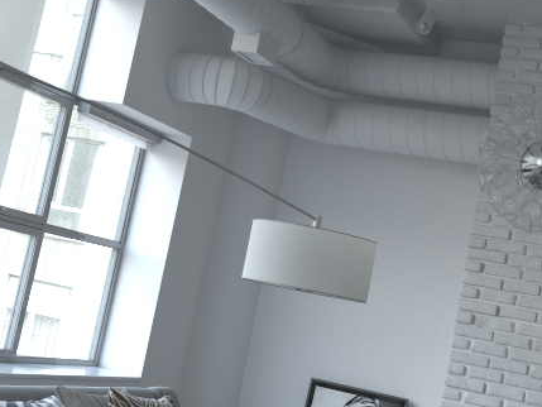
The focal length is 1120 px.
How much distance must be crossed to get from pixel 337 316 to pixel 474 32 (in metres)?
2.14

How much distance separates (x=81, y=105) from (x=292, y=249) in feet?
10.9

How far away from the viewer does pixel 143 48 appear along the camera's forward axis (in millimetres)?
6613

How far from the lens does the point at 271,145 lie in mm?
7930

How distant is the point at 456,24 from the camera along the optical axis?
7317 millimetres

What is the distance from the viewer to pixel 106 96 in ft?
21.5

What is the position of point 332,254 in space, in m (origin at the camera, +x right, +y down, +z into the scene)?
(0.20, 0.16, 3.62)

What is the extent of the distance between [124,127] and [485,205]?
229 cm

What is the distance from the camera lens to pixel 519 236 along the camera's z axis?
6751 mm

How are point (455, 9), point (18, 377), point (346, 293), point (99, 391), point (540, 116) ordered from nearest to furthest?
point (346, 293) → point (540, 116) → point (99, 391) → point (18, 377) → point (455, 9)

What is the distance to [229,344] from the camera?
307 inches

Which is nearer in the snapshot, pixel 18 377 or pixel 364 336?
pixel 18 377

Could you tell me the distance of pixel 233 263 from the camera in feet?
25.7

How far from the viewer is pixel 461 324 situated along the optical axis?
22.4ft

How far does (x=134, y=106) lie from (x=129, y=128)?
0.44 m

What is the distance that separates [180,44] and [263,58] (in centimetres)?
71

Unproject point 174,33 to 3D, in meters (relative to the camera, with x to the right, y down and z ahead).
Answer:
(-0.60, -1.06, 6.93)

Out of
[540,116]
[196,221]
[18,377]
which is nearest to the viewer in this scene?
[540,116]

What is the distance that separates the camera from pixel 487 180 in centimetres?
443

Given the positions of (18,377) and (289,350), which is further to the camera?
(289,350)

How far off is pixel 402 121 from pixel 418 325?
4.48 ft

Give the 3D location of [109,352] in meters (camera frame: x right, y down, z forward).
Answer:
(-1.04, 0.95, 7.33)
